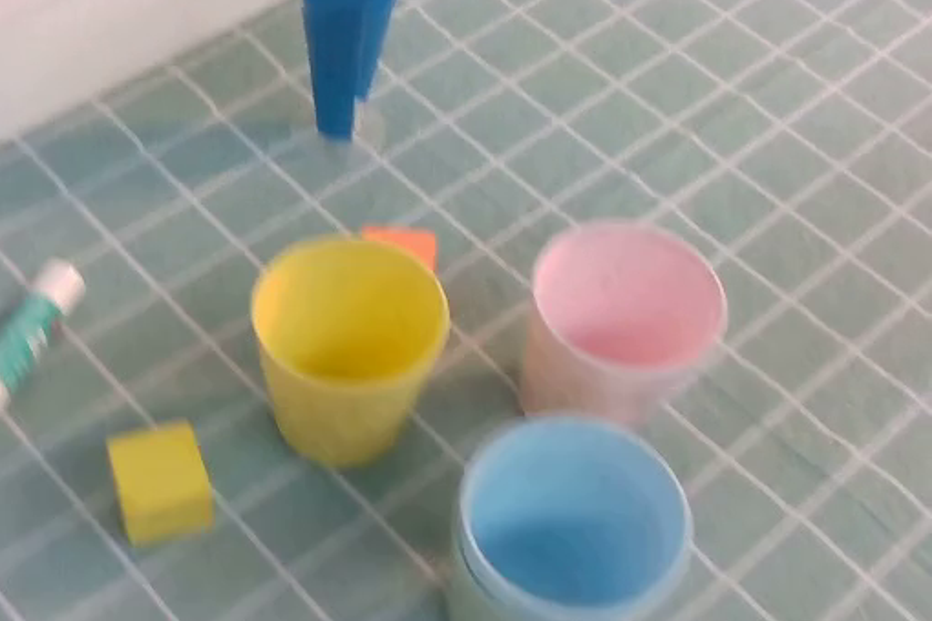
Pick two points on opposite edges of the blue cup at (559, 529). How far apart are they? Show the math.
Real size ≈ 9.5 cm
Edges: (447, 596), (667, 466)
Size in pixels = √((667 - 447)² + (596 - 466)²) = 256 px
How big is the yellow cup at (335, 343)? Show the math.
Real size ≈ 9.5 cm
Edges: (287, 441), (385, 245)
Size in pixels = √((385 - 287)² + (441 - 245)²) = 219 px
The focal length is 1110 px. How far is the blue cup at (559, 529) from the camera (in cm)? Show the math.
Distance from the camera = focal length · real size / size in pixels = 1110 · 9.5 / 256 = 41.2 cm
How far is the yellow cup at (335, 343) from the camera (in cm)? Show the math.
Distance from the camera = focal length · real size / size in pixels = 1110 · 9.5 / 219 = 48.2 cm
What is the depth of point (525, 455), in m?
0.40
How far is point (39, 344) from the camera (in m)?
0.51
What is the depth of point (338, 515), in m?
0.48
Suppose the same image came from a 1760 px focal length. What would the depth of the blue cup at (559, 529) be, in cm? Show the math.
Distance from the camera = focal length · real size / size in pixels = 1760 · 9.5 / 256 = 65.3 cm
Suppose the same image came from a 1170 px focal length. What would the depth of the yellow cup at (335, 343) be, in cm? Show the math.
Distance from the camera = focal length · real size / size in pixels = 1170 · 9.5 / 219 = 50.8 cm
